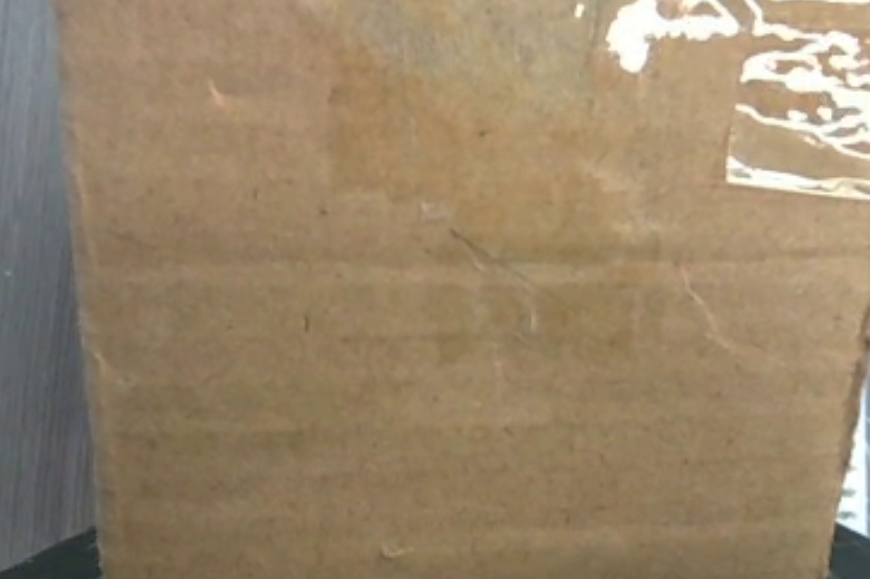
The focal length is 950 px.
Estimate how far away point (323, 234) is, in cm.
6.9
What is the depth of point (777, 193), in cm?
7.3
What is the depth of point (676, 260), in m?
0.073
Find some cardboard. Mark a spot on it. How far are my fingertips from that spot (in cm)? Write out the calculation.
Where the fingertips would meet: at (476, 459), depth ≈ 14.9 cm
Cardboard: at (486, 80), depth ≈ 6.7 cm
Ahead = object depth - fingertip depth = 6.7 - 14.9 = -8.2 cm
Right of the fingertips ≈ 0.3 cm
Down from the fingertips ≈ -3.7 cm
Distance = √(ahead² + right² + down²) = √((-8.2)² + 0.3² + (-3.7)²) = 9.0 cm
